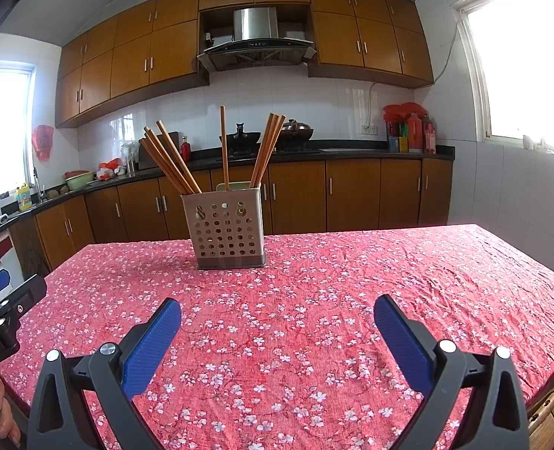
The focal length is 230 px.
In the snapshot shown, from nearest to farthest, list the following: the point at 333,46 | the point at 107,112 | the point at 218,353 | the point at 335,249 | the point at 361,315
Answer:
the point at 218,353, the point at 361,315, the point at 335,249, the point at 333,46, the point at 107,112

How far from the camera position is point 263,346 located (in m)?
0.241

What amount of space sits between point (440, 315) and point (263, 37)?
2023 millimetres

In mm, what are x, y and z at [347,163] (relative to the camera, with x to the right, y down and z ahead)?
(483, -427, 1515)

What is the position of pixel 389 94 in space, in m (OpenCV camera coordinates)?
(1.131, -1.321, 1.877)

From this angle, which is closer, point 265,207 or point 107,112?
point 265,207

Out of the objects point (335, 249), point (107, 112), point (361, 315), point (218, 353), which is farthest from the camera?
point (107, 112)

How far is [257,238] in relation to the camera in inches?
15.86

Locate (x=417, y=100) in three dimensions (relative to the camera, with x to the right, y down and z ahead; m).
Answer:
(1.455, -1.312, 1.835)

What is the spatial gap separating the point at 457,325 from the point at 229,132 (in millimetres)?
2083

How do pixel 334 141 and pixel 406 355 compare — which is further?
pixel 334 141

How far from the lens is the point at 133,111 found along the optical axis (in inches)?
70.45

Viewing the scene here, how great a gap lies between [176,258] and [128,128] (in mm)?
2146

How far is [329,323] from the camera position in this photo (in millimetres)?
270

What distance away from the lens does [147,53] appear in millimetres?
1302

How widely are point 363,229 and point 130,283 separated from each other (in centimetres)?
161.2

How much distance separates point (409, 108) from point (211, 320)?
2.312 metres

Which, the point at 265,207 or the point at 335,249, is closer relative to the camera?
the point at 335,249

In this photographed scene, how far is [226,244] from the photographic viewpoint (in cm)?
40.5

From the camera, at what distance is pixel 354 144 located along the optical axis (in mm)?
2023

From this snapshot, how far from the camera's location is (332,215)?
1.632 meters

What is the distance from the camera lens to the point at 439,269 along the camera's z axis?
35.3 cm

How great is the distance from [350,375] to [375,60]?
2104 mm
